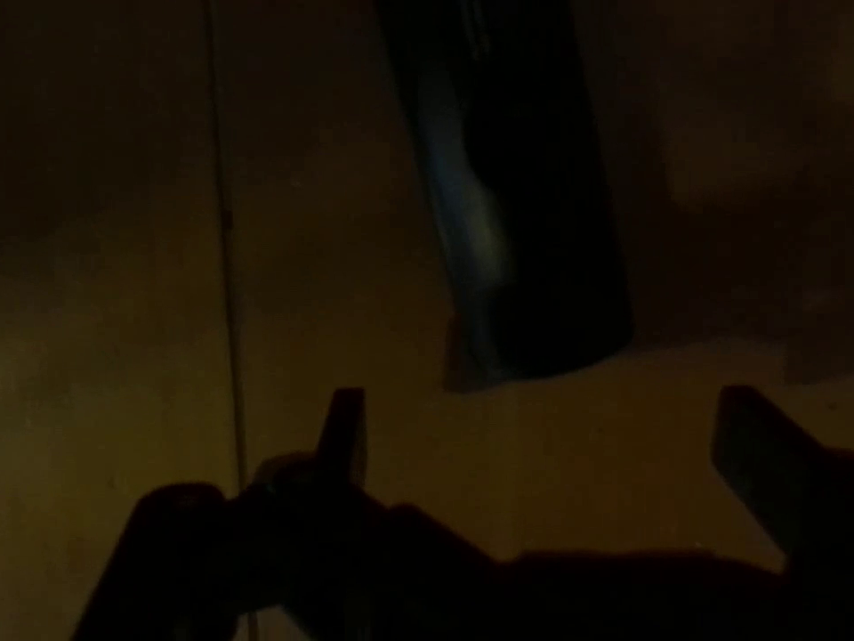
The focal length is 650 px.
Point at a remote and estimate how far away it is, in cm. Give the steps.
Pixel: (546, 223)
Opposite edges: (428, 196), (601, 158)
Apparent span = √((601 − 428)² + (196 − 158)²) = 177 px
Actual span ≈ 4.1 cm
Depth = focal length × actual span ÷ apparent span = 650 × 4.1 ÷ 177 = 15.1 cm
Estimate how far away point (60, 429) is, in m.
0.177
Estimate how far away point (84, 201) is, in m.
0.161
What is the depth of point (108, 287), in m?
0.167
